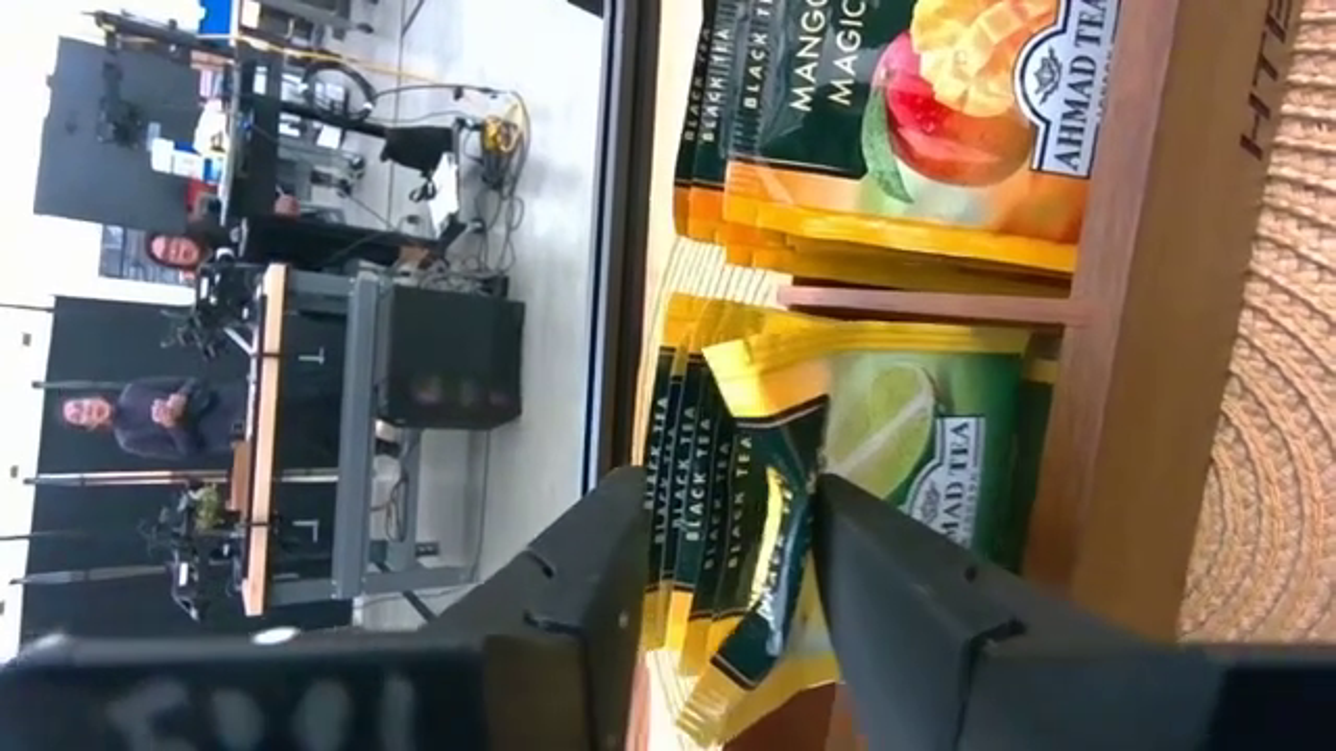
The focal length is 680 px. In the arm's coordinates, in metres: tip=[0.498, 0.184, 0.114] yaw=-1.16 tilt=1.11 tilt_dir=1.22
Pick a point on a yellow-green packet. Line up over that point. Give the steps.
Yellow-green packet: at (779, 535)
Spot straight below the gripper: (779, 504)
Offset right in the image ≈ 0.005 m
Offset up in the image ≈ -0.006 m
Image right, in the arm's axes = (cos(yaw), sin(yaw)) = (cos(-1.16), sin(-1.16)) = (0.399, -0.917)
Image up, in the arm's axes = (-sin(yaw), cos(yaw)) = (0.917, 0.399)
Move = offset right · image right + offset up · image up = 0.005 · (0.399, -0.917) + (-0.006) · (0.917, 0.399) = (-0.004, -0.007) m
Target = tip + move = (0.498, 0.184) + (-0.004, -0.007) = (0.494, 0.177) m
Distance to move = √((-0.004)² + (-0.007)²) = 0.008 m
Lined up to begin with (within 0.02 m)? 0.008 < 0.02, so yes
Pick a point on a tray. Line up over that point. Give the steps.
Tray: at (1138, 311)
Spot straight below the gripper: (779, 504)
Offset right in the image ≈ 0.047 m
Offset up in the image ≈ 0.027 m
Image right, in the arm's axes = (cos(yaw), sin(yaw)) = (cos(-1.16), sin(-1.16)) = (0.399, -0.917)
Image up, in the arm's axes = (-sin(yaw), cos(yaw)) = (0.917, 0.399)
Move = offset right · image right + offset up · image up = 0.047 · (0.399, -0.917) + 0.027 · (0.917, 0.399) = (0.044, -0.032) m
Target = tip + move = (0.498, 0.184) + (0.044, -0.032) = (0.542, 0.152) m
Distance to move = √(0.044² + (-0.032)²) = 0.054 m
Lined up to begin with (within 0.02 m)? 0.054 ≥ 0.02, so no
